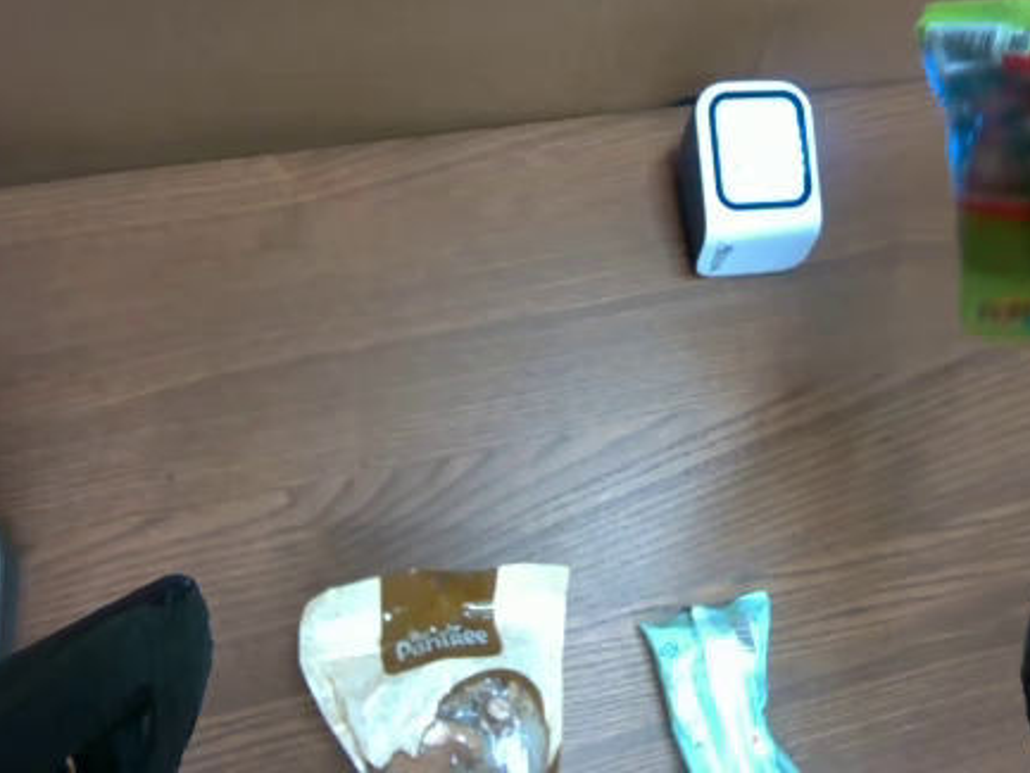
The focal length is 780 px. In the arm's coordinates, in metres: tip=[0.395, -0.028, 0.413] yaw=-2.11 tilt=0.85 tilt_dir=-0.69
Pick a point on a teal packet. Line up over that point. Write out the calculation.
Teal packet: at (710, 645)
Spot straight below the gripper: (493, 649)
Gap right in the image: about 0.135 m
Gap up in the image: about 0.003 m
Image right, in the arm's axes = (cos(yaw), sin(yaw)) = (cos(-2.11), sin(-2.11)) = (-0.513, -0.858)
Image up, in the arm's axes = (-sin(yaw), cos(yaw)) = (0.858, -0.513)
Move = gap right * image right + gap up * image up = 0.135 * (-0.513, -0.858) + 0.003 * (0.858, -0.513) = (-0.067, -0.117) m
Goal = tip + move = (0.395, -0.028) + (-0.067, -0.117) = (0.328, -0.145) m
Length of the move = sqrt((-0.067)^2 + (-0.117)^2) = 0.135 m
Lined up before the move (within 0.02 m)? 0.135 >= 0.02, so no
